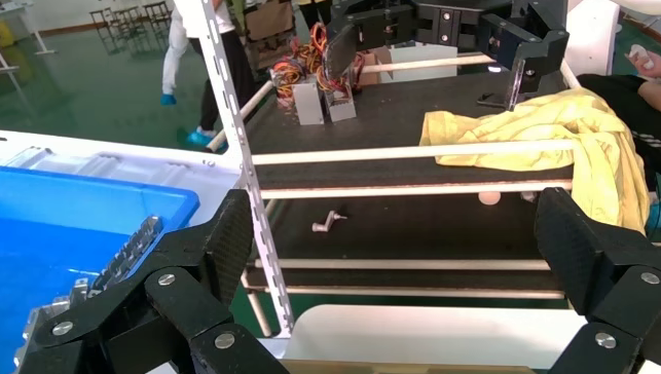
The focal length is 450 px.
distance from camera to point column 306, row 114? Give it in m.
about 1.53 m
Estimate the distance from the camera to the yellow cloth near column 547, row 127. Give it in m.
about 1.04 m
How far is the yellow cloth near column 547, row 127 located from point column 444, row 136? Give it in m.
about 0.28 m
